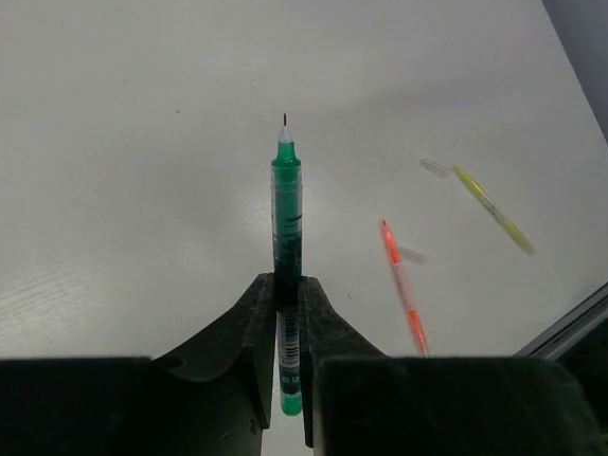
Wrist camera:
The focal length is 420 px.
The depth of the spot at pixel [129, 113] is 343 mm.
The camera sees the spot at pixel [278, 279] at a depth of 147 mm.
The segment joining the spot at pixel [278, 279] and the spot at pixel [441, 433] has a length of 118 mm.
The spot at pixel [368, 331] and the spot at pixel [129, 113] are 283 mm apart.
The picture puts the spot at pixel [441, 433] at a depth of 30 mm.
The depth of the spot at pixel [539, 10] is 606 mm.
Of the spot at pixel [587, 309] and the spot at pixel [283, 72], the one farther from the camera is the spot at pixel [587, 309].
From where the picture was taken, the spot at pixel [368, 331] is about 386 mm away.
